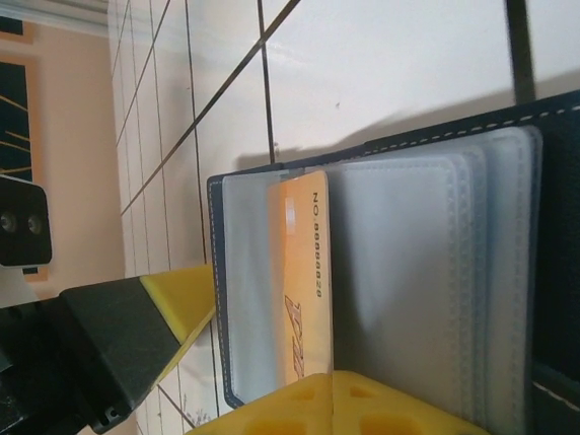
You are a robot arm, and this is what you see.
Input: How far across, left or right, is the tan-orange credit card from the jaws, in centimetres?
Output: 0.9 centimetres to the left
Input: Compute the distance along the gripper's forward axis from the finger tips to the tan-orange credit card.
(a) 5.8 centimetres
(b) 2.9 centimetres
(c) 11.4 centimetres
Output: b
Input: How far above or below the gripper's pointing line is the tan-orange credit card in the wrist camera image?
(a) 3.7 centimetres down
(b) 3.7 centimetres up
Output: b
